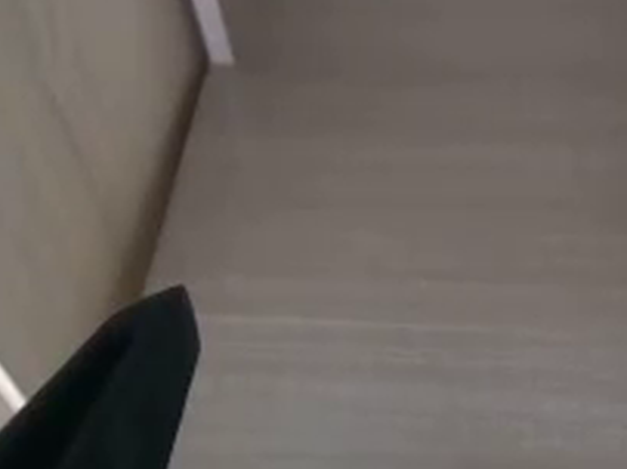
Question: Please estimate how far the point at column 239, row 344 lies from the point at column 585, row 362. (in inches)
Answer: About 7.0 inches, straight-line.

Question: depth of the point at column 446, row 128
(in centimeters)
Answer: Estimated at 62.9 centimeters.

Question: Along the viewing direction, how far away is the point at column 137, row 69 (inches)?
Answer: Roughly 23.4 inches from the viewpoint.

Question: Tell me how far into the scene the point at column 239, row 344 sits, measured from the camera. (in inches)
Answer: It's about 21.4 inches away.

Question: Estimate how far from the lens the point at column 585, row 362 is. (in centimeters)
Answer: Its depth is about 50.7 centimeters.

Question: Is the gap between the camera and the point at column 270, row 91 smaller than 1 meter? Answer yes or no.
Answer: Yes.

